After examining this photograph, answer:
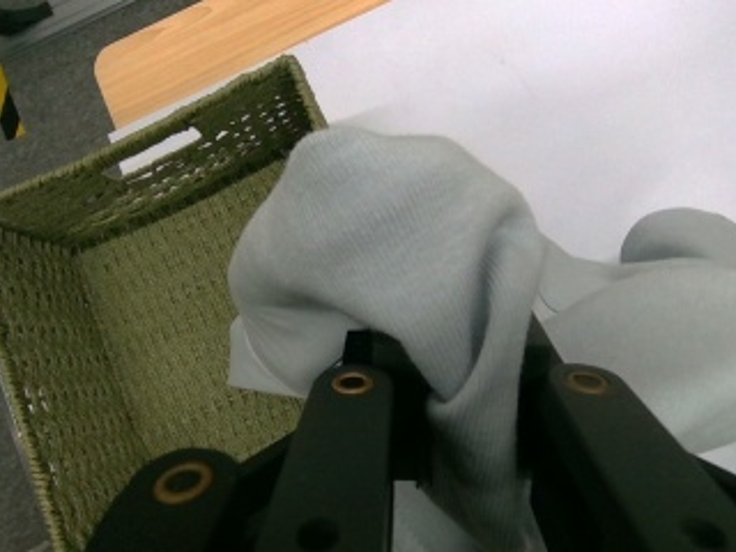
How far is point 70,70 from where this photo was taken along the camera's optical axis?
3.813ft

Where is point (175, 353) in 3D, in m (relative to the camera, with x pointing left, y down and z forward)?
(0.162, 0.065, 0.429)

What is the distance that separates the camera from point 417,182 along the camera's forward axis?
7.9cm

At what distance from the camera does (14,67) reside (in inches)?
46.33

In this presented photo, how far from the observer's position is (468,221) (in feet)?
0.26

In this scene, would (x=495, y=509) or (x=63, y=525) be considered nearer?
(x=495, y=509)

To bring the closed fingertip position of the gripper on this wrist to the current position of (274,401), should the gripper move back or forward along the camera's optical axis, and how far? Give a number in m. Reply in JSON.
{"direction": "forward", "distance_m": 0.302}

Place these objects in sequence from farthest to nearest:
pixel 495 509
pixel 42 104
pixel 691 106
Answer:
1. pixel 42 104
2. pixel 691 106
3. pixel 495 509

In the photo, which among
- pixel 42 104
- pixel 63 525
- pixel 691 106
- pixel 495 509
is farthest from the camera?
pixel 42 104

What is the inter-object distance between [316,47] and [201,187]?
0.535 feet

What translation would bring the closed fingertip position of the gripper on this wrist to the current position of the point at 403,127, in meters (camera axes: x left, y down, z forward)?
(-0.018, -0.137, 0.323)

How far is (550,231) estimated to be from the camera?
412 millimetres

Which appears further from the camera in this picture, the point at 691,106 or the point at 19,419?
the point at 691,106

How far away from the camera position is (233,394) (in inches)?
16.49

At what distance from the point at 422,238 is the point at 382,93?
15.50 inches

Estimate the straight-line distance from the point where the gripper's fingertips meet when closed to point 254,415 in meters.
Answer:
0.34

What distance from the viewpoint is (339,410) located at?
6.9 centimetres

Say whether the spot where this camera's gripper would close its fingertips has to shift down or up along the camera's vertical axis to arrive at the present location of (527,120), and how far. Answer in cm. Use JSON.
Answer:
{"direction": "up", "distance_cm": 14.1}

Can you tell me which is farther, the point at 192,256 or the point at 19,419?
the point at 192,256

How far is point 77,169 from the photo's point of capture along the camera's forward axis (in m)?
0.35

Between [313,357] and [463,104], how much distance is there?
1.212 feet

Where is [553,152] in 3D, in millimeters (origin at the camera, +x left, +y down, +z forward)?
(-158, -105, 420)

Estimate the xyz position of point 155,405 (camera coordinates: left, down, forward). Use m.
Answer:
(0.179, 0.110, 0.426)

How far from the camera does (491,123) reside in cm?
42.8

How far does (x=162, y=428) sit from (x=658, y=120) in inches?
19.44

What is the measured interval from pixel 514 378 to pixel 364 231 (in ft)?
0.11

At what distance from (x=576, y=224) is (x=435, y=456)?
375mm
